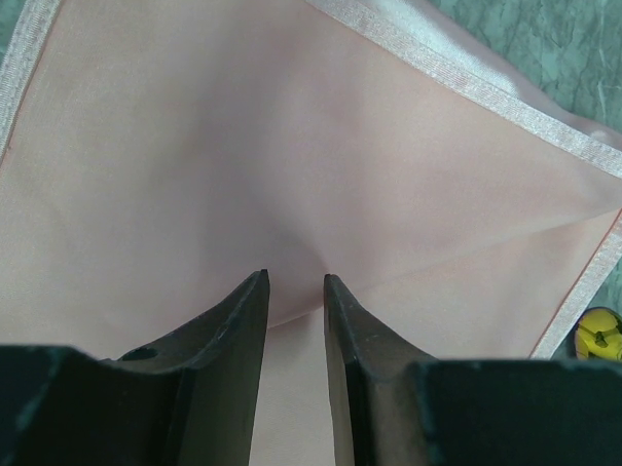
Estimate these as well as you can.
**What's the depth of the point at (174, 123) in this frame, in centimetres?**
14.1cm.

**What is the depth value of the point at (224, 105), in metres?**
0.145m.

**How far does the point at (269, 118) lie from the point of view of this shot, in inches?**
5.9in.

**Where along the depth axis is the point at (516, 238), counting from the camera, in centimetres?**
18.4cm.

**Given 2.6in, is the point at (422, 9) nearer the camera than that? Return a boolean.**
False

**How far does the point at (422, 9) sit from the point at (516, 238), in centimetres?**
10.8cm.

